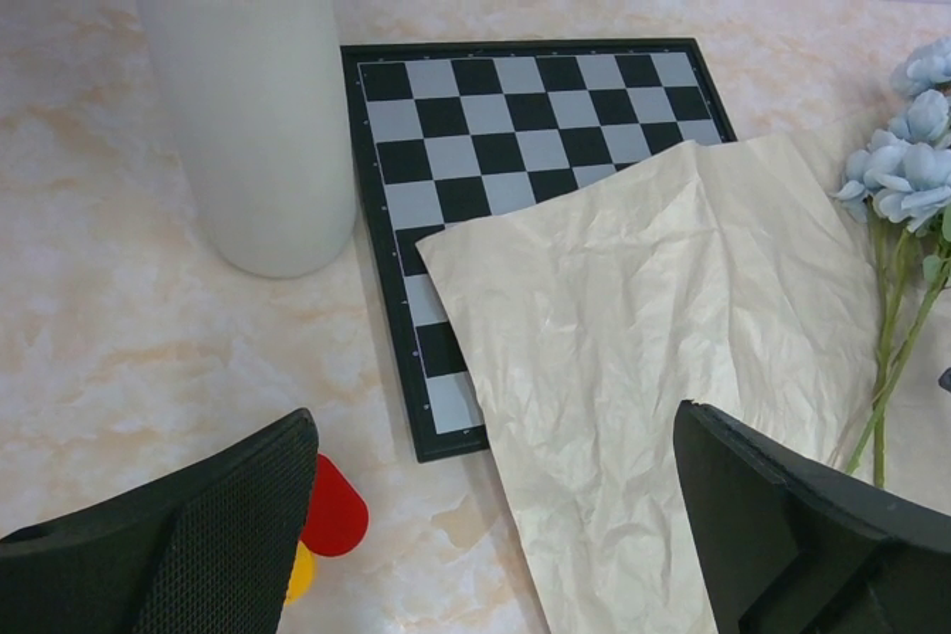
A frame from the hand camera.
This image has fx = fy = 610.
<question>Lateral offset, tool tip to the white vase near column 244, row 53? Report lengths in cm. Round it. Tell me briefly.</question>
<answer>10 cm left, more or less.</answer>
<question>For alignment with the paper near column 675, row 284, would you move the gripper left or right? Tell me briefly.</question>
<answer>Right, no doubt.</answer>
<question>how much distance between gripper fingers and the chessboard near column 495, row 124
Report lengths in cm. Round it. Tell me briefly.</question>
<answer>About 37 cm from the chessboard near column 495, row 124.</answer>
